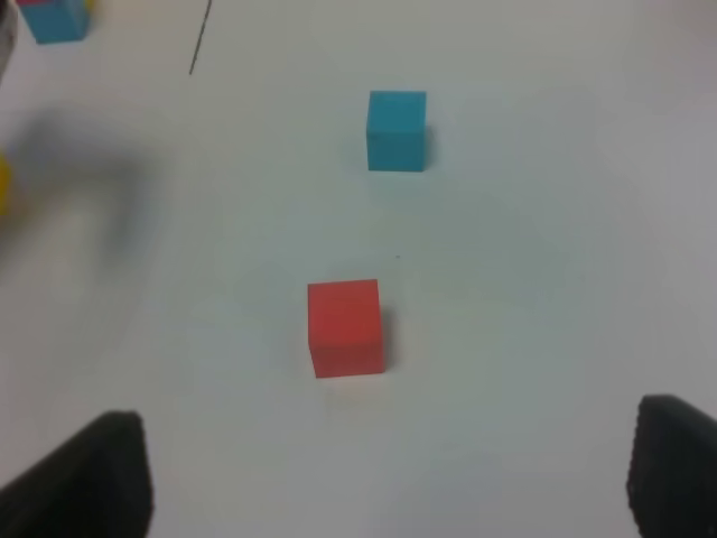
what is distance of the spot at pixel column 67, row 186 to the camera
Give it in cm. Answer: The depth is 50.2 cm.
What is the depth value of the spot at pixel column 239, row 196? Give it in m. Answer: It's about 0.484 m away.
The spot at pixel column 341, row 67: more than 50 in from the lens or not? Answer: No
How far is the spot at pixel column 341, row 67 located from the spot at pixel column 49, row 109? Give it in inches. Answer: Estimated: 9.5 in.
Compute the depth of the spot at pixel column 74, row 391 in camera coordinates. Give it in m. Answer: About 0.397 m from the camera.
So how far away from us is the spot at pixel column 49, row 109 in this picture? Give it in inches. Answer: Maybe 22.0 in.
